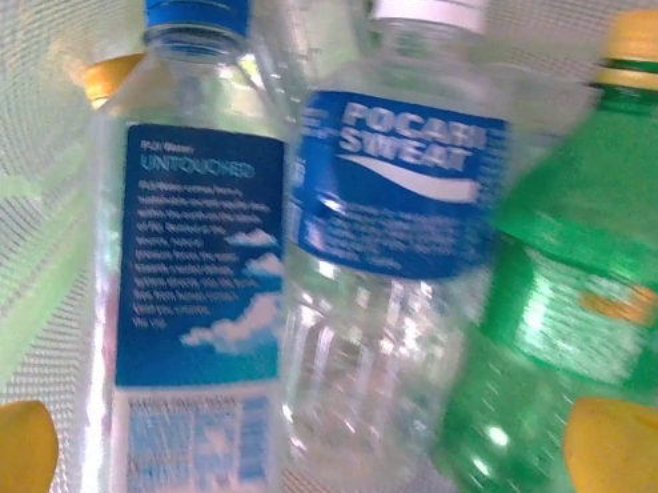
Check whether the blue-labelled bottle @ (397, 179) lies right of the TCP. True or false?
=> true
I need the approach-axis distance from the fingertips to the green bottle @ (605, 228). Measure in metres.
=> 0.055m
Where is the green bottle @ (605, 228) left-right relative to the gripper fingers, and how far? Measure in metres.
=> 0.079m to the right
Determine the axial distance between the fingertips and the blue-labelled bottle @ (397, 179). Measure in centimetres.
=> 6.1cm
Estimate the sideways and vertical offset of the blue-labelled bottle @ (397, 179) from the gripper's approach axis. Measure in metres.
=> 0.024m to the right and 0.025m up
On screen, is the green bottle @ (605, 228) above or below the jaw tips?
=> above
